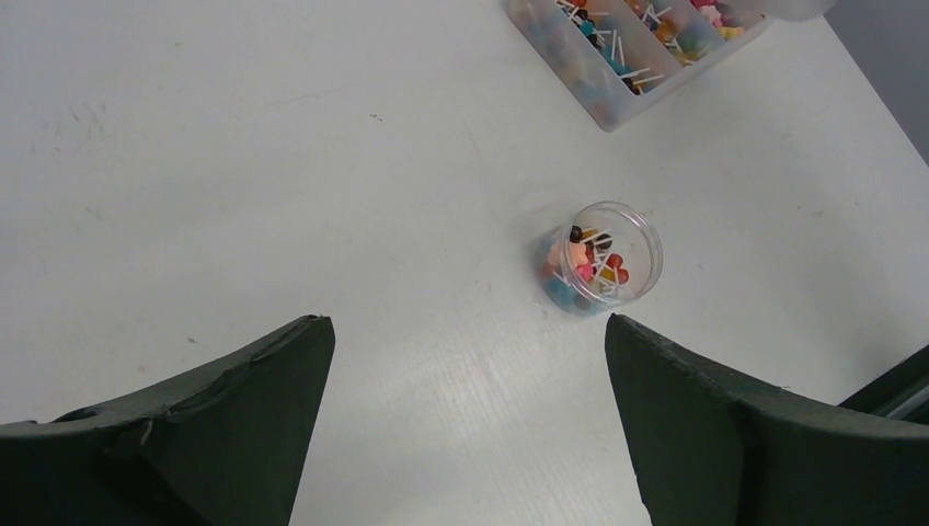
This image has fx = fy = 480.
[request] What's the depth of the little jar located at column 598, row 260 in this frame? No need to be exact.
[reply] 39 cm.
[request] In the real world, how wide is the little jar located at column 598, row 260? No need to be exact.
[reply] 10 cm.
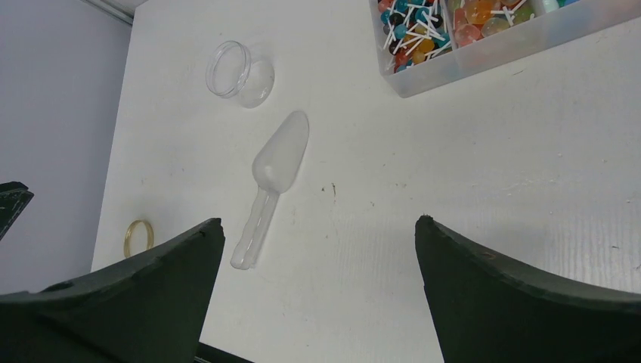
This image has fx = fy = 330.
[request] What's the depth of the little jar located at column 250, row 85 in this frame? No need to be exact.
[reply] 53 cm.
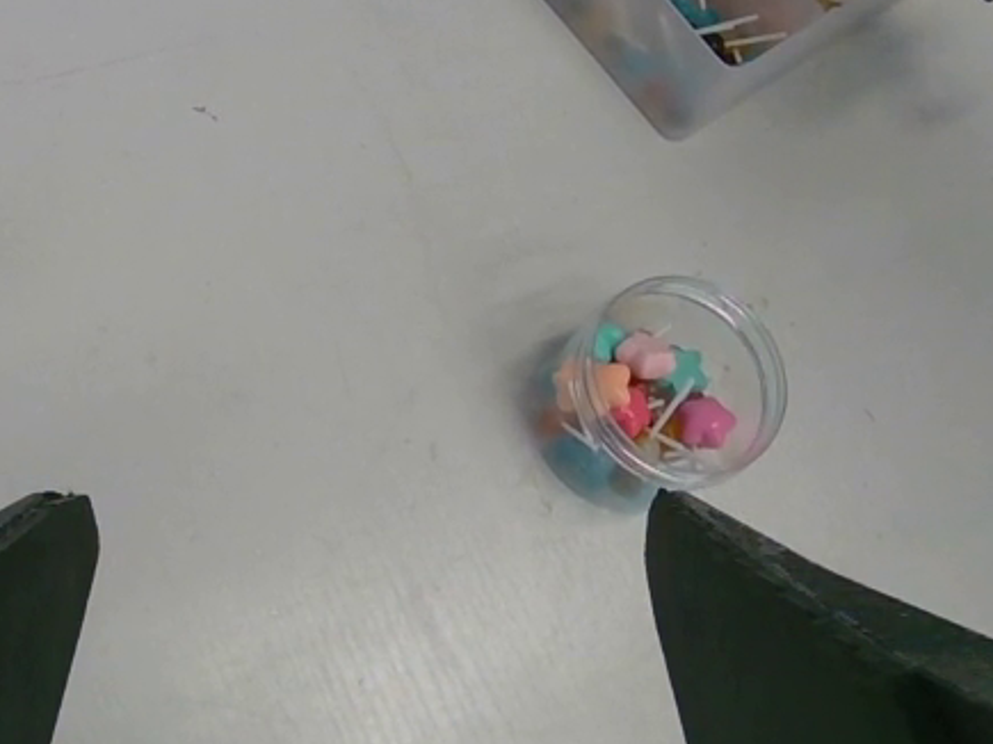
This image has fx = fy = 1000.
[request] What's the depth of the little jar located at column 660, row 384 in this frame? No need to be exact.
[reply] 40 cm.
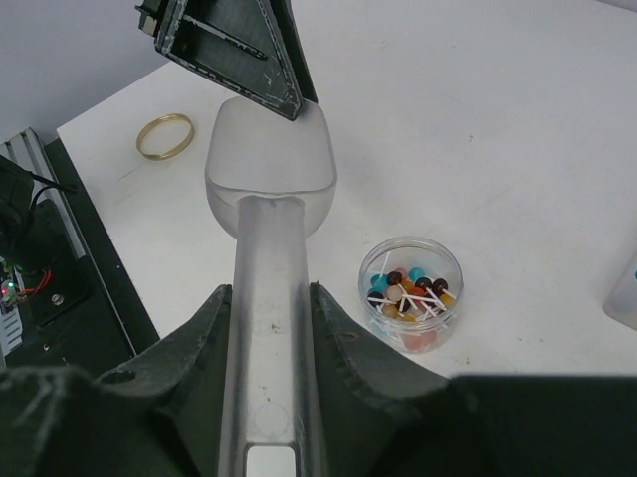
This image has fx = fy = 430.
[request] What's the depth of the small round jar located at column 414, row 332 in this frame? No need to be exact.
[reply] 36 cm.
